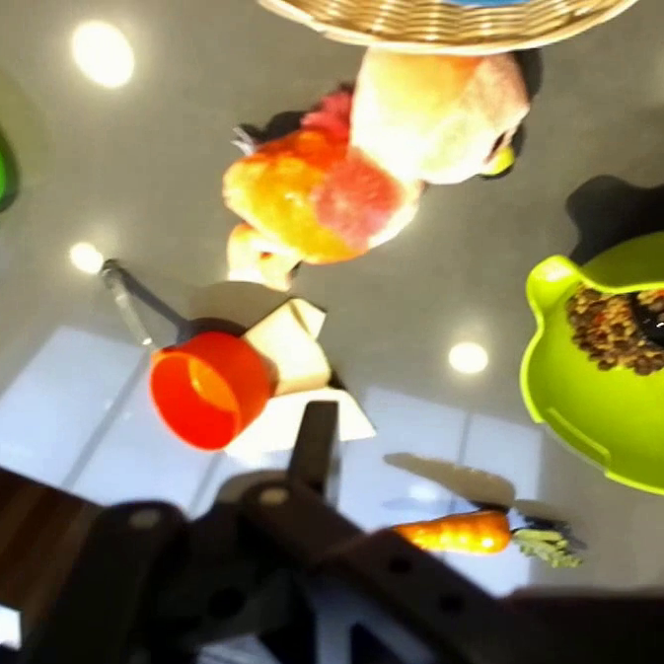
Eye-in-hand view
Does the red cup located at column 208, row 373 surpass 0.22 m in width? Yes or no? no
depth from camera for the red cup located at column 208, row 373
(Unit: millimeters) 573 mm
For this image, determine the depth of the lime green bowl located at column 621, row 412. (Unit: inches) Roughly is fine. 19 in
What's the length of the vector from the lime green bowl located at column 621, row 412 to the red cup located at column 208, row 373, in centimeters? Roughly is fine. 31 cm
